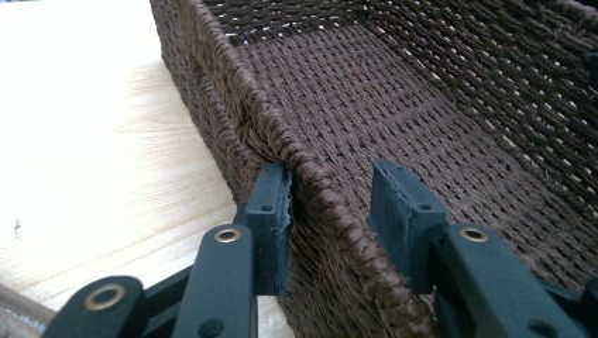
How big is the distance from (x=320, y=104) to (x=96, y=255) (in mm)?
200

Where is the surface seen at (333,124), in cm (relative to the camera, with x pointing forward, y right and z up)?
(26.2, 2.9, 3.8)

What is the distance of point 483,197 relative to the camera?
0.235 meters

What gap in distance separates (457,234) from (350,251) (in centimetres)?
2.5

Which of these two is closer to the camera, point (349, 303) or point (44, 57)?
point (349, 303)

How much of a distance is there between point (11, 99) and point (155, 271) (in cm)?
19.8

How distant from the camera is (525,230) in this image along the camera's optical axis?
0.722 ft

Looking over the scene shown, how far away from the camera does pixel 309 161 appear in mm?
89

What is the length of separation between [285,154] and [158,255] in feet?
0.436

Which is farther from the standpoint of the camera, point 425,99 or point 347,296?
point 425,99

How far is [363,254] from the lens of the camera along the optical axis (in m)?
0.073

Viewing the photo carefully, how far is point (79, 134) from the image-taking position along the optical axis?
0.759 ft

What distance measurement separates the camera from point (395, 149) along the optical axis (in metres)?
0.254

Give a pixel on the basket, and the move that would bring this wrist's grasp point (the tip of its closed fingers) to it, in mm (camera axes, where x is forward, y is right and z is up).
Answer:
[233, 76], offset (10, -36, 45)

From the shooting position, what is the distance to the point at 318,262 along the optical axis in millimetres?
96

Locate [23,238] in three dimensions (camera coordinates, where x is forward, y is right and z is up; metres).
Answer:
(0.177, -0.161, -0.041)

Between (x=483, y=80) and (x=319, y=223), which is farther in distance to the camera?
(x=483, y=80)

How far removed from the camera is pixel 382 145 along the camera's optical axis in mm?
255
